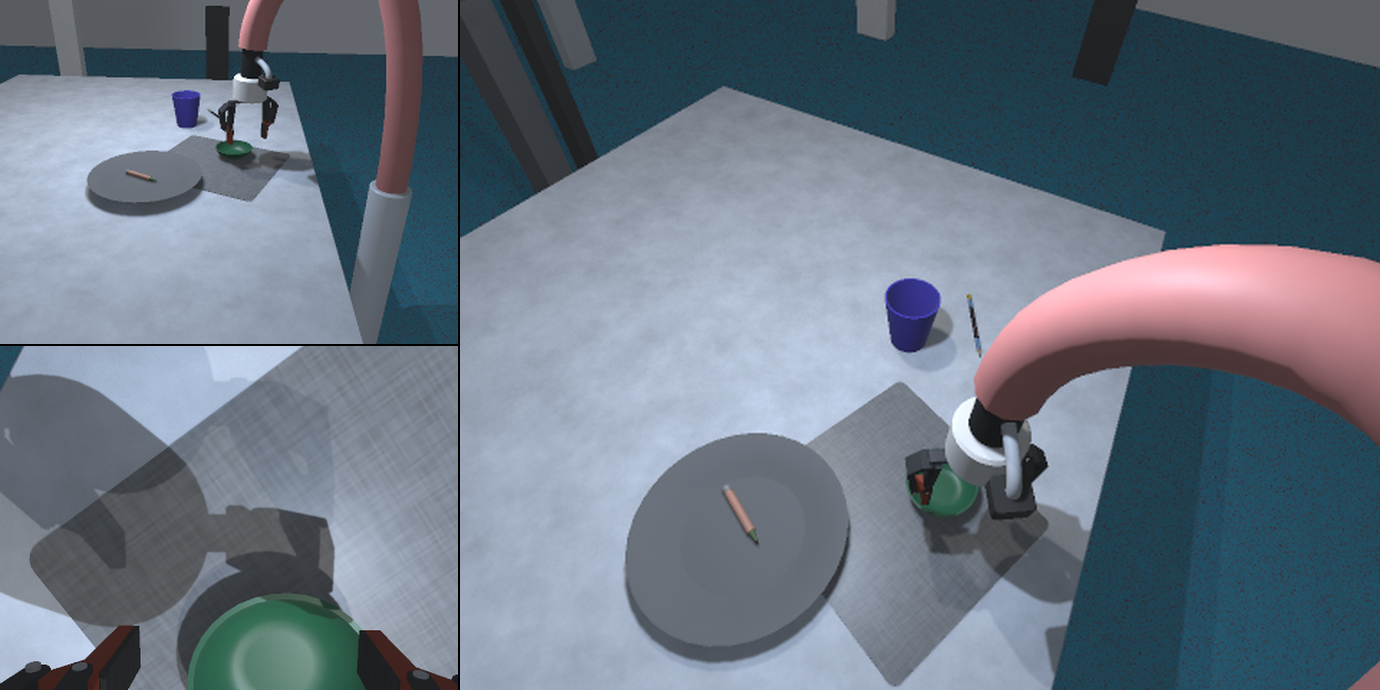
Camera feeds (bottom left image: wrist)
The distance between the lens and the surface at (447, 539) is 20.7cm.
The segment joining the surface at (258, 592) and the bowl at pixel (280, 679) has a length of 5.2cm.
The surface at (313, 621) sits 20.7cm from the camera.
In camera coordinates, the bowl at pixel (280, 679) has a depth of 21.4cm.
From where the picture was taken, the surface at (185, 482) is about 20.7cm away.
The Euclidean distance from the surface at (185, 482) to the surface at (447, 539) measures 14.6cm.
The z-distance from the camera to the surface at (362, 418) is 20.1cm.
